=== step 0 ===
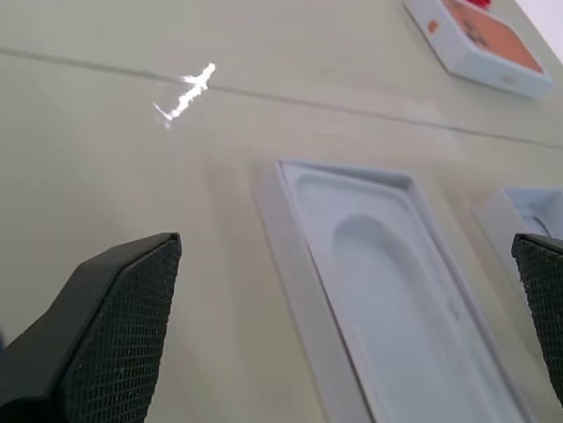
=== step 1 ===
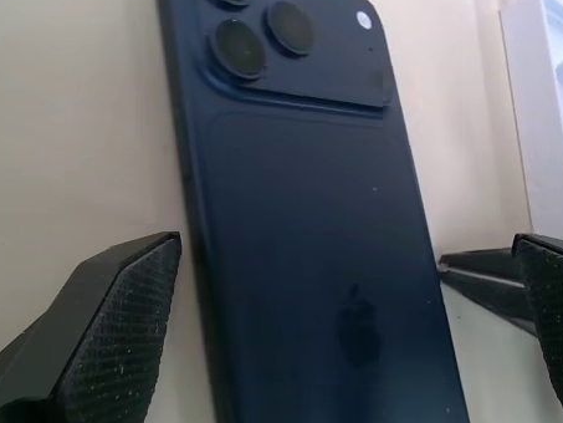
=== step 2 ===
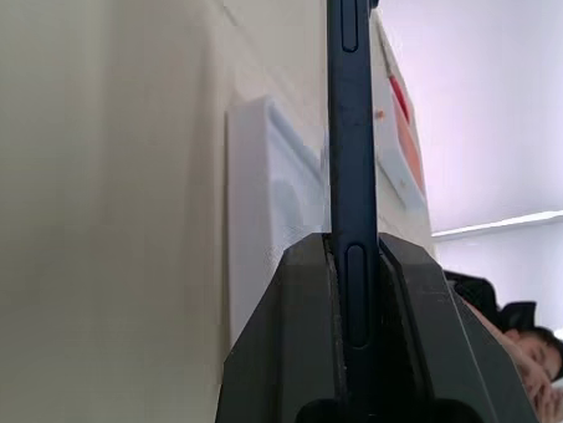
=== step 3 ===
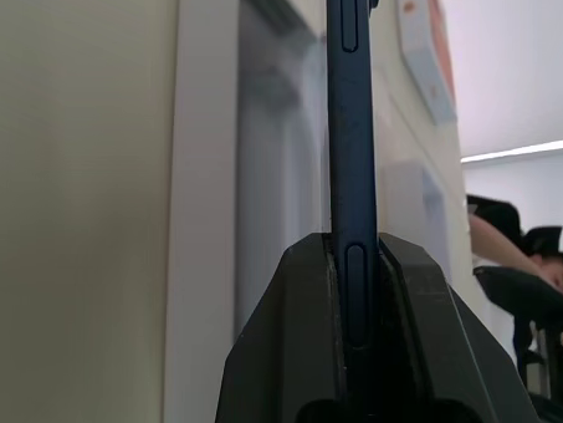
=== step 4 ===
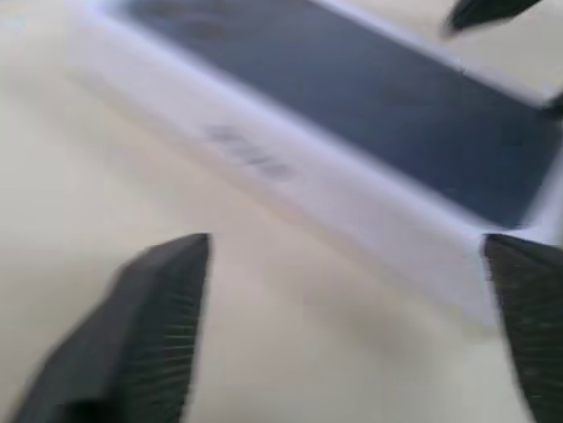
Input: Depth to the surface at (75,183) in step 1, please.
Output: 97 millimeters from the camera.
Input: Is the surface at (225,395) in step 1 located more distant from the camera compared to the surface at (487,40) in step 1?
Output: nope
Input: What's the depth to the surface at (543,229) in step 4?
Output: About 136 millimeters.
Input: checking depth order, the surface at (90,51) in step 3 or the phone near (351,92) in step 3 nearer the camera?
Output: The closer one is the phone near (351,92) in step 3.
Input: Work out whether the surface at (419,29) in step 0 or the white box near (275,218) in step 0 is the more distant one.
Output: The surface at (419,29) in step 0 is the farther one.
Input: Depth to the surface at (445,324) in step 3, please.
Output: About 65 millimeters from the camera.
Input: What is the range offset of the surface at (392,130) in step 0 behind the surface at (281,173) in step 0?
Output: Looks like 112 millimeters.
